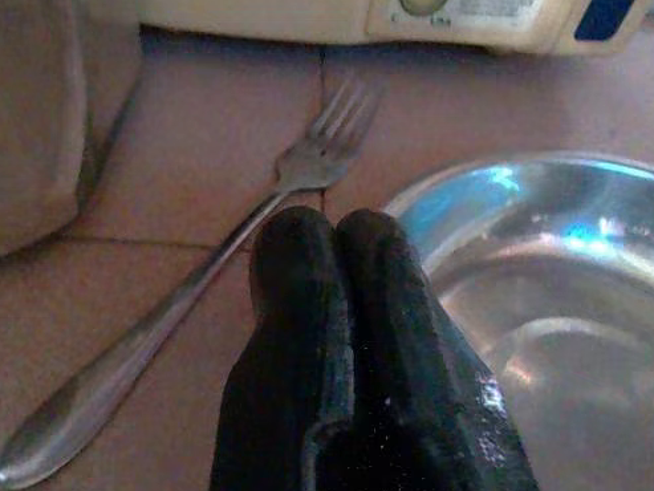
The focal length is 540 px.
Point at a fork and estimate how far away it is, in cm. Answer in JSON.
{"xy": [187, 304], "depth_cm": 15.7}
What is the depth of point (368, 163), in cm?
20.4
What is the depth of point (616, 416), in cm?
15.7
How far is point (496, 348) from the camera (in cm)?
16.8
